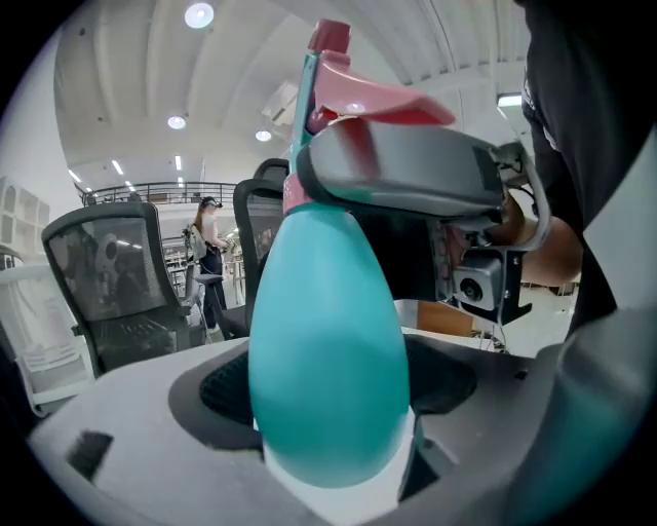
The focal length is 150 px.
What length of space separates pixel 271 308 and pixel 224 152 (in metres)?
6.586

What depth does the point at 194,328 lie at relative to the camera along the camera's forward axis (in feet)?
2.178

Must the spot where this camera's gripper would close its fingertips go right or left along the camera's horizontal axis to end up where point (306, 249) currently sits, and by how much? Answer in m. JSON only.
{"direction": "left", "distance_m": 0.020}

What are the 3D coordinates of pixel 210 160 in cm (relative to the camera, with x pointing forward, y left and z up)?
(392.3, 400.0, 343.3)

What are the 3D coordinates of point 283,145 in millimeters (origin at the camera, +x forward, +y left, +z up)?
(5262, 1833, 4722)

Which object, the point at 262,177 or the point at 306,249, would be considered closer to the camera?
the point at 306,249

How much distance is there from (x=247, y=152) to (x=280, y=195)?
619.3 centimetres

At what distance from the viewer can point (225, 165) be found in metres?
4.339

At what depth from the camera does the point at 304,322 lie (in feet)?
0.214

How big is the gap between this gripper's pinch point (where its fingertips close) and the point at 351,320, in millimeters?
52

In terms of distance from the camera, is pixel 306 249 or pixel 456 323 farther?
pixel 456 323

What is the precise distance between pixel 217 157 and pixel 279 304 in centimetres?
654.6

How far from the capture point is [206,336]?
674 mm

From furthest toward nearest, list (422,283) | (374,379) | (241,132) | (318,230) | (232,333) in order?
1. (241,132)
2. (232,333)
3. (422,283)
4. (318,230)
5. (374,379)

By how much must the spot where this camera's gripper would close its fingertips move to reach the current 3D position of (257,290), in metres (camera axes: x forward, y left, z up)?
(0.450, 0.286, -0.055)

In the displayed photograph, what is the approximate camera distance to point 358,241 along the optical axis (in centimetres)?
8.8

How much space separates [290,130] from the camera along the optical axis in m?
4.673

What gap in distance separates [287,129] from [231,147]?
6.997ft

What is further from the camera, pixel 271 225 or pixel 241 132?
pixel 241 132

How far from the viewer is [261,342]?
7.0 centimetres

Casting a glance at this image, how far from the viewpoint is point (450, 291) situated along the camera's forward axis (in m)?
0.101

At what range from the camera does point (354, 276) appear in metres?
0.075

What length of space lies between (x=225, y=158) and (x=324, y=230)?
6559 mm

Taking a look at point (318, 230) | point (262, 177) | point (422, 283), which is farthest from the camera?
point (262, 177)

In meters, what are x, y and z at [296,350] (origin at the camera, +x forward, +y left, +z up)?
(0.062, 0.015, -0.039)

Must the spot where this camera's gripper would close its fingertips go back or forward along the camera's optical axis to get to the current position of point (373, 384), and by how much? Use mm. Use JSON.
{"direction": "back", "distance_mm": 52}

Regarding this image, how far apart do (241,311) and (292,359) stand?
922mm
